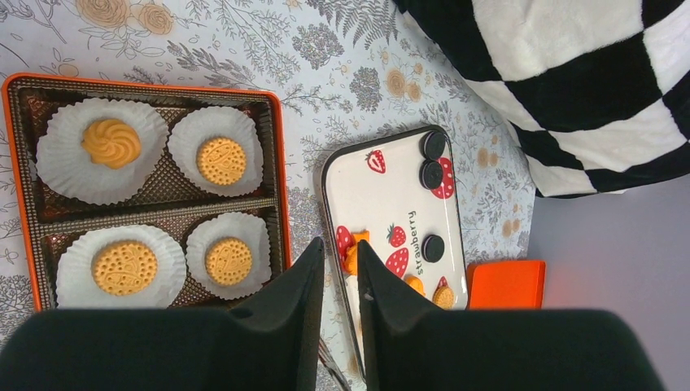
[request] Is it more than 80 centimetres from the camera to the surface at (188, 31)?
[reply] nope
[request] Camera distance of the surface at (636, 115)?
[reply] roughly 50.2 centimetres
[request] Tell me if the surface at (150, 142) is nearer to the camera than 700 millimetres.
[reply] yep
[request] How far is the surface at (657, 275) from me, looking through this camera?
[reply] roughly 69.0 centimetres
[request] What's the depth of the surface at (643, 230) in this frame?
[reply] roughly 71.5 centimetres
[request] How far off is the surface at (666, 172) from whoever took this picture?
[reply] roughly 62.9 centimetres
